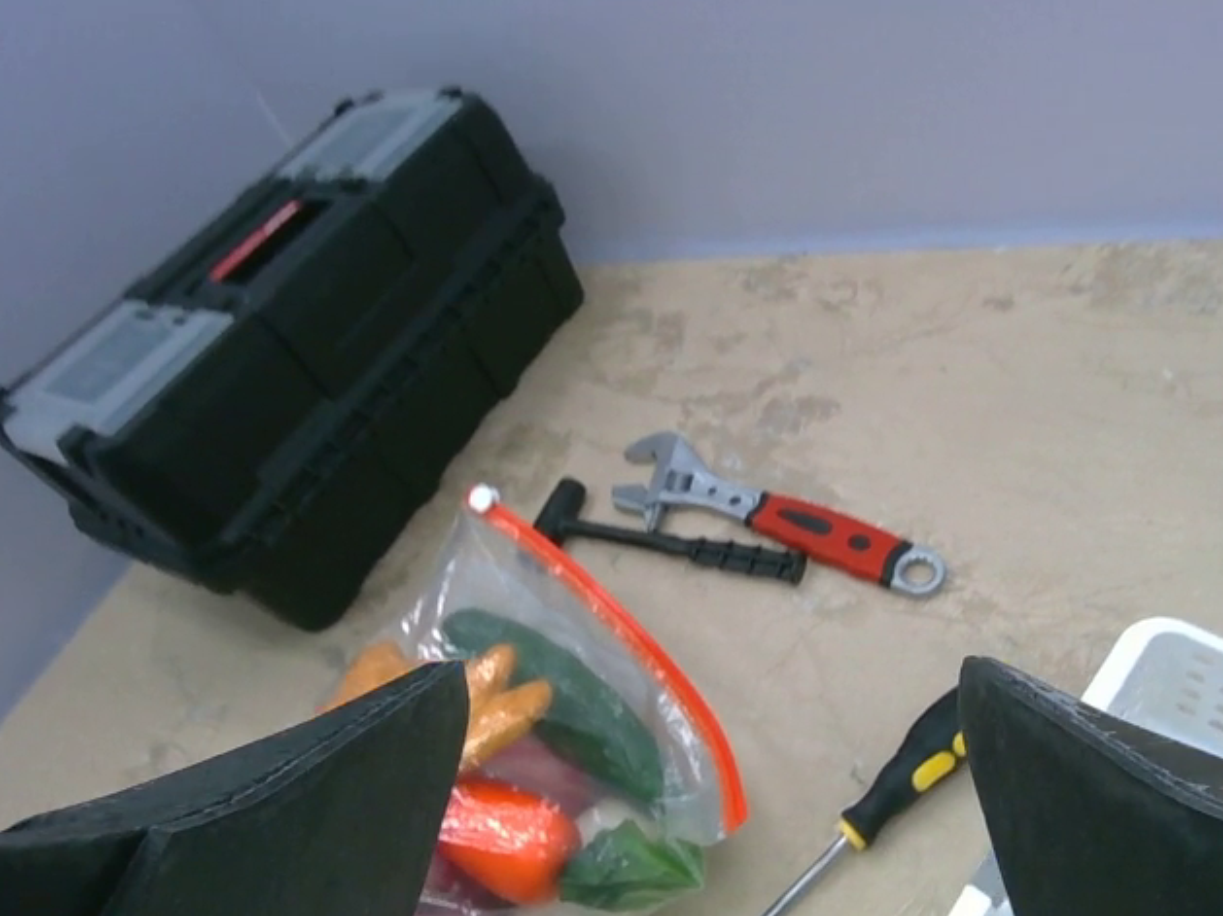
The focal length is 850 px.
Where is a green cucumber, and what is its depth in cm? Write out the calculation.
Pixel: (592, 728)
Edges: (535, 725), (590, 670)
Apparent span = sqrt((590 - 535)^2 + (725 - 670)^2) = 78 px
Actual span ≈ 3.7 cm
Distance from the camera = focal length * actual span / apparent span = 850 * 3.7 / 78 = 40.3 cm
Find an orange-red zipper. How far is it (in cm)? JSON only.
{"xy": [615, 617], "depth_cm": 43.2}
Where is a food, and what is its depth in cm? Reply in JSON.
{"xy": [506, 831], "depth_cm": 36.1}
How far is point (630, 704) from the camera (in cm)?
40.9
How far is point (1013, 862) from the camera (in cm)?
11.6
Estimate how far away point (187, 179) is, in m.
0.789
